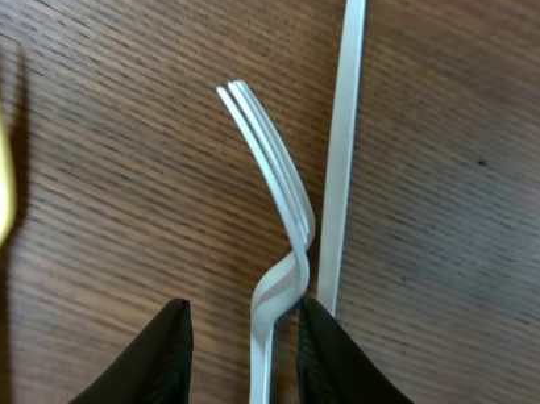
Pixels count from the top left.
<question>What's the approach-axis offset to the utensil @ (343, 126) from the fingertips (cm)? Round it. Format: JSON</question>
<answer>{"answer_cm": 3}</answer>
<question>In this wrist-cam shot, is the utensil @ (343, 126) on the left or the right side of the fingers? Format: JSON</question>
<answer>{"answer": "right"}</answer>
